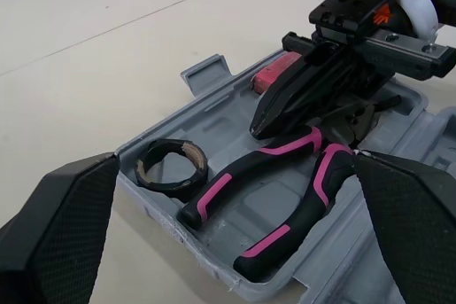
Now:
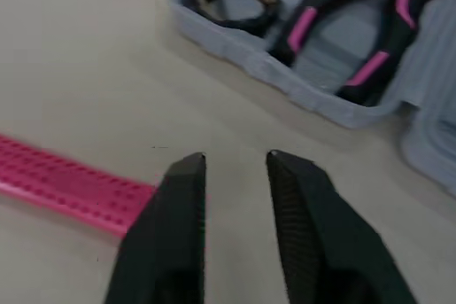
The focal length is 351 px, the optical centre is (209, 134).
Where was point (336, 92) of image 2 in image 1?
[232, 262]
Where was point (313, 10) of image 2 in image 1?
[228, 177]
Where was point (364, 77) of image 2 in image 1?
[260, 249]
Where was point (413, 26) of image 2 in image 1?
[326, 200]
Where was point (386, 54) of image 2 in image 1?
[288, 228]
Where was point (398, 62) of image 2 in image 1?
[305, 236]
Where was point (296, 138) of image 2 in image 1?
out of view
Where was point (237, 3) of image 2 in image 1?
[173, 167]
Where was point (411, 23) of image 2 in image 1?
[324, 198]
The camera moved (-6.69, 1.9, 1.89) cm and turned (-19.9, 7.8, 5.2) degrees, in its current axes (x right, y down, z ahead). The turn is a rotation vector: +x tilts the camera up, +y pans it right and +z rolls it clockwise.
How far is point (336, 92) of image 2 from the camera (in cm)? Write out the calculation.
Same point in image 1: (232, 262)
Lens distortion: small
With the camera's turn undone = (232, 262) rotated by (19.9, -7.8, -5.2) degrees = (189, 134)
Disparity in x = 189 - 336 = -147 px
Pixels from centre = 189 - 209 = -20 px
Depth = (focal length × move right - pixels from centre × move ahead) / disparity = (351 × (-6.69) - (-20) × 1.89) / (-147) = (-2348.19 - (-37.8)) / (-147) = -2310.39 / (-147) = 15.7 cm
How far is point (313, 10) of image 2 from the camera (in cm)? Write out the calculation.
Same point in image 1: (228, 177)
Lens distortion: small
With the camera's turn undone = (228, 177) rotated by (19.9, -7.8, -5.2) degrees = (178, 54)
Disparity in x = 178 - 313 = -135 px
Pixels from centre = 178 - 209 = -31 px
Depth = (focal length × move right - pixels from centre × move ahead) / disparity = (351 × (-6.69) - (-31) × 1.89) / (-135) = (-2348.19 - (-58.59)) / (-135) = -2289.6 / (-135) = 17.0 cm
